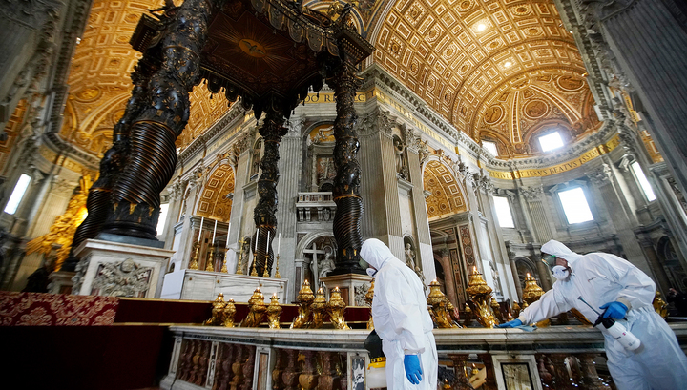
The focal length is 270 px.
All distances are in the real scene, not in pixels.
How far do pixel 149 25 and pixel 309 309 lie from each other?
5.58 meters

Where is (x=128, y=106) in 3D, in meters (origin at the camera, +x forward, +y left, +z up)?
(4.88, 3.86, 1.59)

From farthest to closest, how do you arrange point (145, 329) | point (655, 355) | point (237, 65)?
point (237, 65)
point (145, 329)
point (655, 355)

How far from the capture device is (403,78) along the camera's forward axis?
13.5m

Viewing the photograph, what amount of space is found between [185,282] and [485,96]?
19312 mm

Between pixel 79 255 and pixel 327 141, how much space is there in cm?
946

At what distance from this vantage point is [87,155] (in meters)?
16.2

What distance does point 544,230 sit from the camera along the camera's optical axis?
16.8 metres

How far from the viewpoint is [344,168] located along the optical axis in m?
5.12

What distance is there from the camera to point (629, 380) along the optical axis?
1.51m

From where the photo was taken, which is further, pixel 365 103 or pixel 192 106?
pixel 192 106

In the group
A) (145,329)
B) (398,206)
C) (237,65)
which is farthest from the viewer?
(398,206)

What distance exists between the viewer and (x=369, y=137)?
1095cm

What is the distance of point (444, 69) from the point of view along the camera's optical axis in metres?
14.9

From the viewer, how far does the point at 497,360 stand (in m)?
1.43

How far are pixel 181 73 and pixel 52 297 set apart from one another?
245 cm

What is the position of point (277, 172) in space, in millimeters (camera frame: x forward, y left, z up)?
(6523, 1593, 550)

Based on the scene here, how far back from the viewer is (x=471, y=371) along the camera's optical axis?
2176 mm

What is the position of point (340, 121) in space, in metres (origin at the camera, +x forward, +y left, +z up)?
(5.41, 0.07, 1.46)

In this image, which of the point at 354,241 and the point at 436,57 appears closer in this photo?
the point at 354,241

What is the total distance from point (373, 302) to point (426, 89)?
15081 mm

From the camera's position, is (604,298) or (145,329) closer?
(604,298)

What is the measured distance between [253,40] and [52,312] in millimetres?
4983
